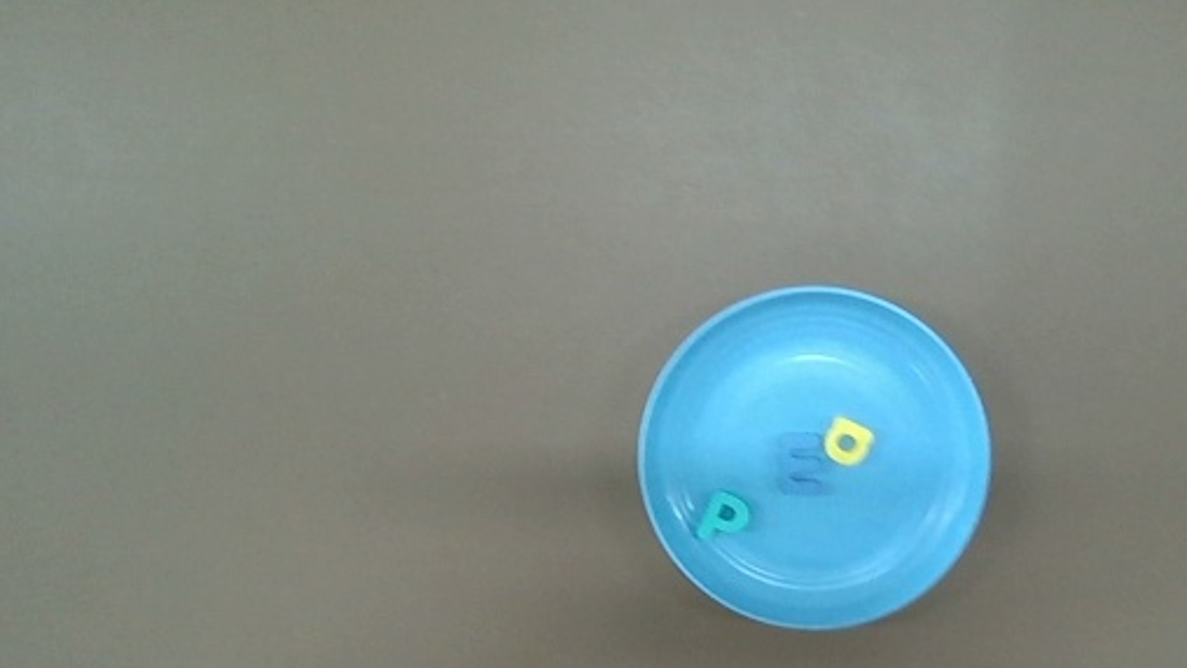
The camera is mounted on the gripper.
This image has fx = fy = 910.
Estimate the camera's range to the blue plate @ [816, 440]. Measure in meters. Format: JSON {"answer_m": 0.523}
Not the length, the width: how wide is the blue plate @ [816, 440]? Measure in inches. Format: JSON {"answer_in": 7.7}
